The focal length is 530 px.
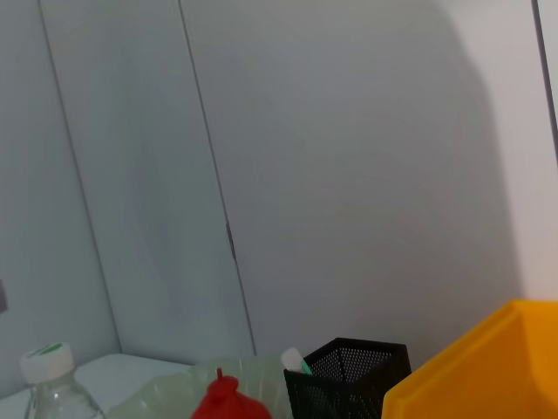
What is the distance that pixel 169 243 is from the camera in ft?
2.614

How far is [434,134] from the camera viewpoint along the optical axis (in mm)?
470

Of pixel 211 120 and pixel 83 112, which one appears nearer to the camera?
pixel 211 120

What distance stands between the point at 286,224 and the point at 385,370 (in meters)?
0.256

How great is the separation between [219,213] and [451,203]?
1.068ft

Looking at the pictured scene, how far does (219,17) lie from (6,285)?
567mm

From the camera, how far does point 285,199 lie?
0.608 metres

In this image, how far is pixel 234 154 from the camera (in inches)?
25.65

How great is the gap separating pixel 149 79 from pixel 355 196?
37.2 centimetres

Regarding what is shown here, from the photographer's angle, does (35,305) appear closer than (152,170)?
No

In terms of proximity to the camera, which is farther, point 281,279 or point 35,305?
point 35,305

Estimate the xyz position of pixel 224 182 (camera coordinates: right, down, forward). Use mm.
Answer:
(-78, -37, 677)

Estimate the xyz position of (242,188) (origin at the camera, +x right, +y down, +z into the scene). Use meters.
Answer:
(-0.052, -0.028, 0.654)

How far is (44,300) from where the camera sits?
906 mm

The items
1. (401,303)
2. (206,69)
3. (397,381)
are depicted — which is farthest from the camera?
(206,69)

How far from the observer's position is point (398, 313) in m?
0.535

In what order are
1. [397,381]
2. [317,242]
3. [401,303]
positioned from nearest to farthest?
[397,381]
[401,303]
[317,242]

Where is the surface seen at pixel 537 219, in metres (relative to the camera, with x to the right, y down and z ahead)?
(0.202, 0.007, 0.427)

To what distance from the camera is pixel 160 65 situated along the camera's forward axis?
71.9 cm

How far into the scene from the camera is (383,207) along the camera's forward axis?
0.521m

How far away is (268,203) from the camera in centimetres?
62.8

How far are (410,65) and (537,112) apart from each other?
0.116m

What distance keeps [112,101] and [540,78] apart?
62.6cm
